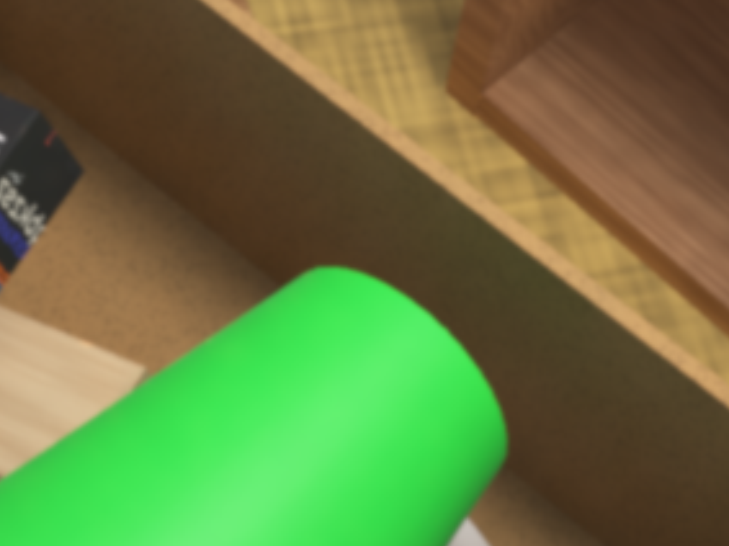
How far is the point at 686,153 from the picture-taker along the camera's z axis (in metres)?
0.552

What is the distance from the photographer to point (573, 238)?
55.0 centimetres

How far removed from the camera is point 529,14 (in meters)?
0.536

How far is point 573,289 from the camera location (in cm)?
40.4

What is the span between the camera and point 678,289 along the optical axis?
0.541m

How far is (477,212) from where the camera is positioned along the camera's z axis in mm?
411

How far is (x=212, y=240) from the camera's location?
535mm

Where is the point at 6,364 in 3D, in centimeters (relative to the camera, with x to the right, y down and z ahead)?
(-8.1, 2.1, 40.0)

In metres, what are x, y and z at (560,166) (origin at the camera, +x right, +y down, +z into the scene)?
(0.065, -0.035, 0.548)

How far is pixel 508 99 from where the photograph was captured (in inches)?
21.90

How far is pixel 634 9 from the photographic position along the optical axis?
0.579 meters
